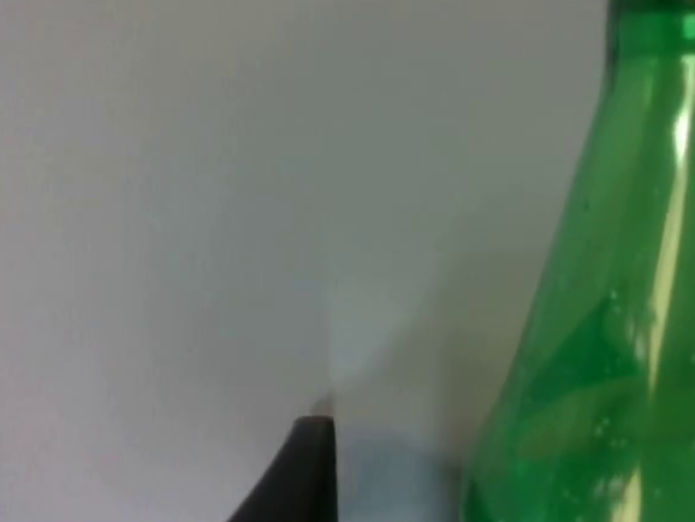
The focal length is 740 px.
3D distance between point (147, 276) and point (635, 36) = 3.1 inches
point (185, 218) distance from viewpoint = 4.4 inches
point (635, 36) depth (from camera) = 4.1 inches
